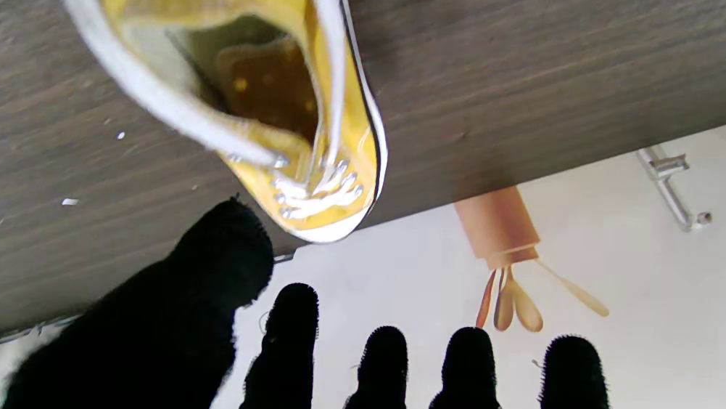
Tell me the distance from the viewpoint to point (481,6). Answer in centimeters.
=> 19.3 centimeters
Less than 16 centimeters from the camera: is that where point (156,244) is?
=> nope
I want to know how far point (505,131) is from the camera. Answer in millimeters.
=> 315 millimeters
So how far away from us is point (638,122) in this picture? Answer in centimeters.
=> 36.5 centimeters
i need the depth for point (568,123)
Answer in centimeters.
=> 33.1 centimeters
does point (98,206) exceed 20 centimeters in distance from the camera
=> yep
